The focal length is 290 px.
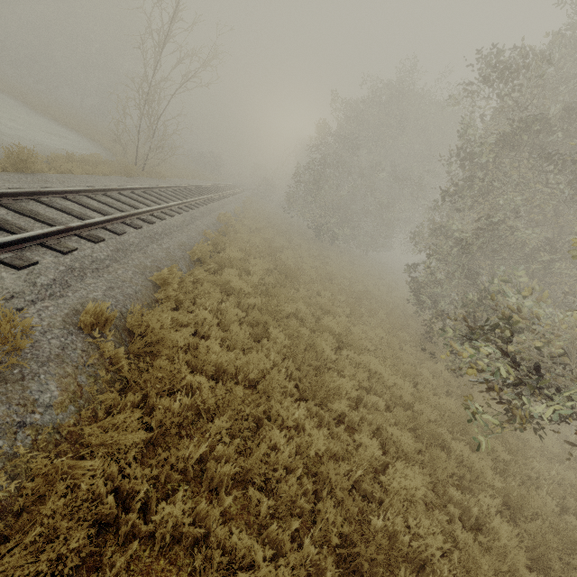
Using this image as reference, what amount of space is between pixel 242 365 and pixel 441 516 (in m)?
3.85

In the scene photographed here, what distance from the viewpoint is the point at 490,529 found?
424cm

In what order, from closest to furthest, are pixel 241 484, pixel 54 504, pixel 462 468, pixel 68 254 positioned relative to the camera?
pixel 54 504 → pixel 241 484 → pixel 68 254 → pixel 462 468

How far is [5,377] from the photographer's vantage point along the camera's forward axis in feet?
9.77

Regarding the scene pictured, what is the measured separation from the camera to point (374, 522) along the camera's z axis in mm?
3664

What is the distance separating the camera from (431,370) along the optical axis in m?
9.65

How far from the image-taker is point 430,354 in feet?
36.8

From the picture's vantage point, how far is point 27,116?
68.5 feet

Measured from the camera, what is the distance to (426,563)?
11.6 ft

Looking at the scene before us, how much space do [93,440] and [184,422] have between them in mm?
1166

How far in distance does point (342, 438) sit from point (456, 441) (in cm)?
326

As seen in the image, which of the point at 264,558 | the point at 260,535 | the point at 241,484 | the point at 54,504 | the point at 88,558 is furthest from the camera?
the point at 241,484

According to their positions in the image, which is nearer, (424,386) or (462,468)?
(462,468)

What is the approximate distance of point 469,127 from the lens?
386 inches

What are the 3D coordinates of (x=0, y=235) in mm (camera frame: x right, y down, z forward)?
(-4895, -896, 4902)

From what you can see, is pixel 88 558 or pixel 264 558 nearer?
pixel 88 558

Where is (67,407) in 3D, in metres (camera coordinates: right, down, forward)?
(-2.49, 1.34, 3.24)

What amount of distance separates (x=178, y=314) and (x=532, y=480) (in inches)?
325

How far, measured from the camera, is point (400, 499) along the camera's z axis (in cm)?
407

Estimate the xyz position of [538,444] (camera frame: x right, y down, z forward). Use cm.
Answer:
(646, 402, 745)

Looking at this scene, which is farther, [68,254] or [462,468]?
[462,468]

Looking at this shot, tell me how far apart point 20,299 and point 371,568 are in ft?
18.2
